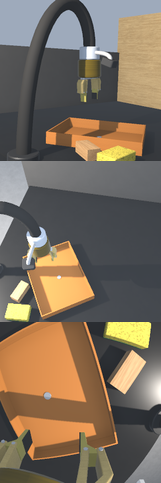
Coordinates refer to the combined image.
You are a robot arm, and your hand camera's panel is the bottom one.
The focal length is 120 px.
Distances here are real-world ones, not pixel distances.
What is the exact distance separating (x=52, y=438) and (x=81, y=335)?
0.274 meters

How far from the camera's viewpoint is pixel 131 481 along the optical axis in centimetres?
140.6

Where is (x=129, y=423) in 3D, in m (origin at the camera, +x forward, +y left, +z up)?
(0.298, -0.132, -0.056)

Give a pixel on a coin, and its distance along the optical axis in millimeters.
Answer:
(47, 395), 275 millimeters

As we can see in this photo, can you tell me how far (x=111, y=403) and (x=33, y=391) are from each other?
194 millimetres

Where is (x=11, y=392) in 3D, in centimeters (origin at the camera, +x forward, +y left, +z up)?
(27.6, 18.3, 2.7)

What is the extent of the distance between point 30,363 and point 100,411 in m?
0.207

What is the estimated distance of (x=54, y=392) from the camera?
27.4 centimetres

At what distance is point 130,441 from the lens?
31.7 centimetres

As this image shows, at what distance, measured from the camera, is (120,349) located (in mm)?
241

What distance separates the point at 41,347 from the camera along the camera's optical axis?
24.1 centimetres

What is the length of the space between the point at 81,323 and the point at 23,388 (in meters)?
0.208

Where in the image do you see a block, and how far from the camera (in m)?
(126, 371), 0.224 m

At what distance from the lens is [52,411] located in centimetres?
28.9

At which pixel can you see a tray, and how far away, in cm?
[60, 374], 26.0 cm

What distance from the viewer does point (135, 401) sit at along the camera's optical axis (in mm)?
279

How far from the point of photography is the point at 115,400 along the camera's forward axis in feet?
0.915

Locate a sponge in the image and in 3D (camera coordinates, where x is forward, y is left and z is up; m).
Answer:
[127, 329], at (0.196, -0.095, 0.150)

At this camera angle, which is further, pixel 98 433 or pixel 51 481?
pixel 98 433
